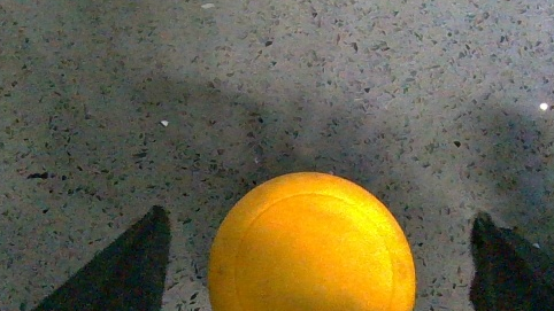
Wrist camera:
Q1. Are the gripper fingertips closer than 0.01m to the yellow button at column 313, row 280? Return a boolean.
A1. False

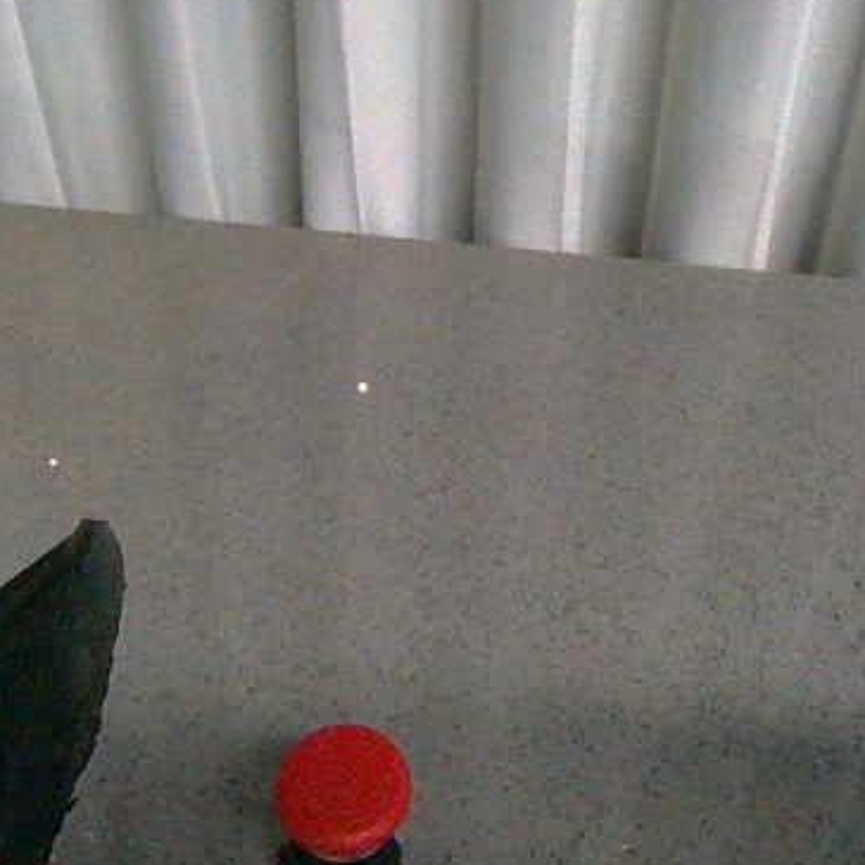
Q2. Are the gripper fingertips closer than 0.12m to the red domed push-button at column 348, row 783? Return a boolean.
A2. False

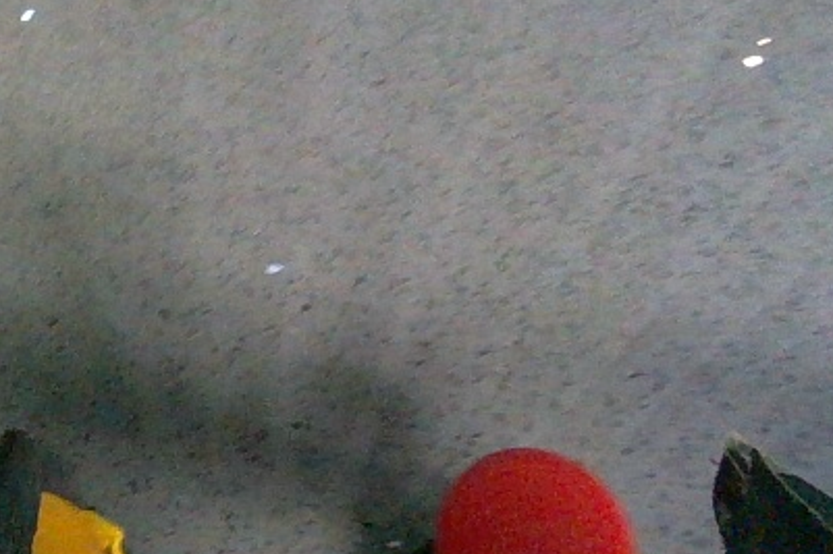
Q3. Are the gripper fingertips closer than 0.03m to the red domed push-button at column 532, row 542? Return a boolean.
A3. False

